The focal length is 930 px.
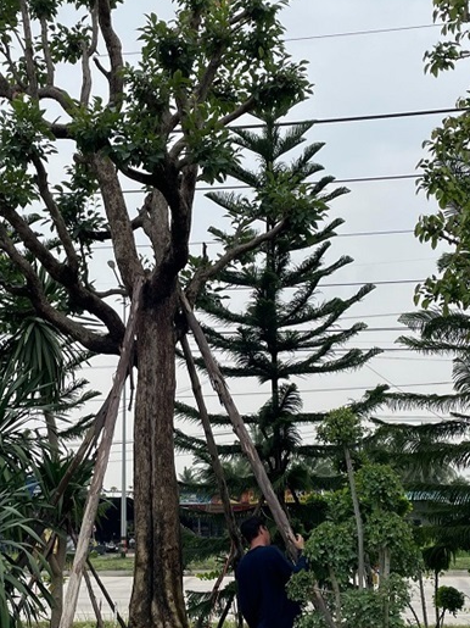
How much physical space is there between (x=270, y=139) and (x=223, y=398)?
3886 millimetres

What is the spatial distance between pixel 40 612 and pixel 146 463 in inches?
50.0

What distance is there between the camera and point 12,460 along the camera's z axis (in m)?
7.19

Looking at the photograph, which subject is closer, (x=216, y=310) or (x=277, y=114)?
(x=277, y=114)

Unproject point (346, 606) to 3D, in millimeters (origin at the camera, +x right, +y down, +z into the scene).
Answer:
(590, 1547, 4931)

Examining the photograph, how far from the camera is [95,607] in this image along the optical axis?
7.06 m

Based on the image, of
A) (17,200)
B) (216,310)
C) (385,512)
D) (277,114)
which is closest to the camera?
(385,512)

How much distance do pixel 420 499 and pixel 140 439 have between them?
3.17 metres

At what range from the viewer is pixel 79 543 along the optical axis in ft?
18.3

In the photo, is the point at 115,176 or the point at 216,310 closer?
the point at 115,176

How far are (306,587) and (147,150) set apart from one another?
2.80 meters

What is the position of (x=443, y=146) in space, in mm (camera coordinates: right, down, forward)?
(1385, -1107, 6326)

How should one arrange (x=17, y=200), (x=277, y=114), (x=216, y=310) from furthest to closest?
(x=216, y=310) > (x=277, y=114) > (x=17, y=200)

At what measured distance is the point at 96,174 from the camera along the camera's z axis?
24.7ft

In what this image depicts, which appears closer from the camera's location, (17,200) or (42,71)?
(17,200)

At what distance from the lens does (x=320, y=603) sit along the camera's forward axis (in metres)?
5.29

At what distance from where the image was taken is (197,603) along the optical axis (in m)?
8.95

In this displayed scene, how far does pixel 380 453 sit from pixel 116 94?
398 cm

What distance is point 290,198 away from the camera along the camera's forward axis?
22.5 feet

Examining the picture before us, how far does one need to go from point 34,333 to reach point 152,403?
2103 mm

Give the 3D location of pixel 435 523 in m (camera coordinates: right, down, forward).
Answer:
(1.81, 1.90, 8.49)

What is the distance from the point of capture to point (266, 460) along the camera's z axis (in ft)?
30.0

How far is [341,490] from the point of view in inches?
216
